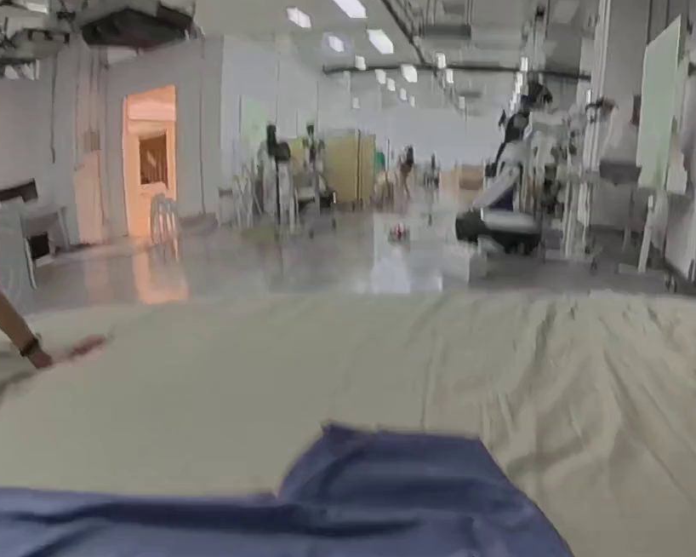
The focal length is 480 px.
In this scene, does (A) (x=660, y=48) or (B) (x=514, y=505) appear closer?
(B) (x=514, y=505)

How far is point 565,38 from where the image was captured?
20.255 ft

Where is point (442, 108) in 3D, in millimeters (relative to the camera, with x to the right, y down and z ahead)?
(1194, -2512, 6891)

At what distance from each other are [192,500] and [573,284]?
3.087 meters

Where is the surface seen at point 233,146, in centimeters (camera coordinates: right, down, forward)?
(-174.3, -196.4, 711.6)

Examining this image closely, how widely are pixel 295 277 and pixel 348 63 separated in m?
4.760

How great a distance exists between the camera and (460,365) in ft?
1.978

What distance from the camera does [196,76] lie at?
689.4cm

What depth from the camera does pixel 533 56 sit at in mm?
6351

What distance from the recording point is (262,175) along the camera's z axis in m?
6.786

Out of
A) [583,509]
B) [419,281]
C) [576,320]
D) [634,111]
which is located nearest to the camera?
[583,509]

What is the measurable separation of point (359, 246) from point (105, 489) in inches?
171.04

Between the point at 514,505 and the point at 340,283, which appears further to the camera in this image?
the point at 340,283

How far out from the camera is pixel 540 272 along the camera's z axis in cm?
331.3

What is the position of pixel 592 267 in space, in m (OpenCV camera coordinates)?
(1.866, -0.151, 3.464)

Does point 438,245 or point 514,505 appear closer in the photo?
point 514,505

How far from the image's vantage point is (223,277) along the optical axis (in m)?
4.087

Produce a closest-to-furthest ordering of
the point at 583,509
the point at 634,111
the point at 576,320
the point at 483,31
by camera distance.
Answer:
1. the point at 583,509
2. the point at 576,320
3. the point at 634,111
4. the point at 483,31

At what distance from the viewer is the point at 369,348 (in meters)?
0.696

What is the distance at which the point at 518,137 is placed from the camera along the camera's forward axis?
3.849m

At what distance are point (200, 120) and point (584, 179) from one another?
215.72 inches

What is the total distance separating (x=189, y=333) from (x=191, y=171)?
678.7 centimetres

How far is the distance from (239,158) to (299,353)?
6.862 meters
